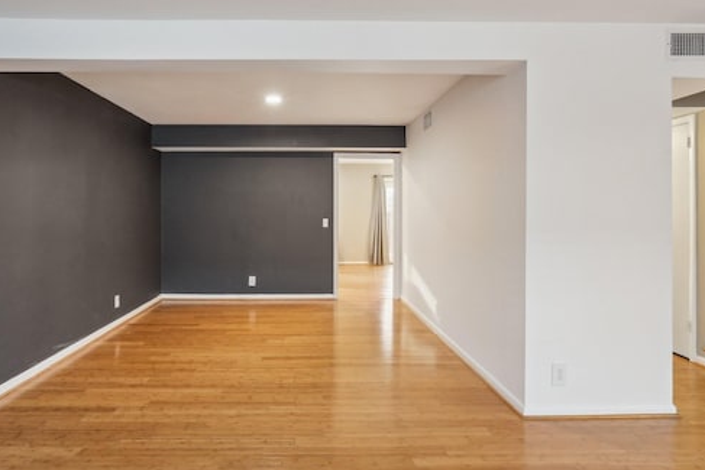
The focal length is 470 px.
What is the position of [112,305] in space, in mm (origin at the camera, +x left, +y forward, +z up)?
(2435, 4574, -718)

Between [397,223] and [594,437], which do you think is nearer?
[594,437]

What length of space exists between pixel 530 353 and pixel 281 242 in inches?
163

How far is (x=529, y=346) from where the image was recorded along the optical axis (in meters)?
2.83

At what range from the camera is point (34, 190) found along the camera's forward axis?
10.5 feet

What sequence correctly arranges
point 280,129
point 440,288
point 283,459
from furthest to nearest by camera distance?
point 280,129, point 440,288, point 283,459

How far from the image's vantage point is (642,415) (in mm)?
2891

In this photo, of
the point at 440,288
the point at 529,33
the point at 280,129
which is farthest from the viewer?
the point at 280,129

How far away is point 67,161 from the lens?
3.63m

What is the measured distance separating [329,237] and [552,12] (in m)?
4.28

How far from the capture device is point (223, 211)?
247 inches

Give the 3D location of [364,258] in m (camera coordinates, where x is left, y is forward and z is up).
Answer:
(-0.24, 10.88, -0.52)

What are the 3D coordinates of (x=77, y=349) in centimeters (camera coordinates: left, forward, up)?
(234, 383, -97)

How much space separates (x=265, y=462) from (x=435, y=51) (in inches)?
92.9

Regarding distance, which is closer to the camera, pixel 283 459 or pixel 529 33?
pixel 283 459

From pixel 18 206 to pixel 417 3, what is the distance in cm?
285

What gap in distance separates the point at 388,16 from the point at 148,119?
3724 millimetres

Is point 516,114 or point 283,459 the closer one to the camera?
point 283,459

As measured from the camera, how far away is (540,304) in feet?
9.29

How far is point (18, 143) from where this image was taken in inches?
118

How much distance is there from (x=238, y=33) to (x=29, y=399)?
2592mm

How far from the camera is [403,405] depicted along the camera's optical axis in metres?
2.95

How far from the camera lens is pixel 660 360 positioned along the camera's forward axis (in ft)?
9.55
